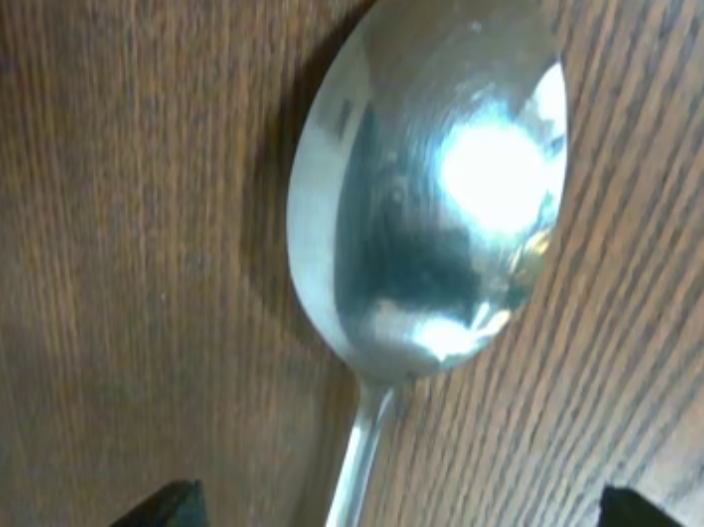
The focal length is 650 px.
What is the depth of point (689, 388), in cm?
12.6
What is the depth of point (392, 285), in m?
0.103
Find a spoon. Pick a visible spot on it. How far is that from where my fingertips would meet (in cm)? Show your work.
Where the fingertips would meet: at (394, 515), depth ~ 9.5 cm
Spoon: at (432, 201), depth ~ 9.9 cm
Ahead = object depth - fingertip depth = 9.9 - 9.5 = 0.4 cm
Right of the fingertips ~ 0.6 cm
Down from the fingertips ~ -4.6 cm
Straight-line distance = sqrt(ahead**2 + right**2 + down**2) = sqrt(0.4**2 + 0.6**2 + (-4.6)**2) = 4.7 cm
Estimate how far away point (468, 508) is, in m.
0.144
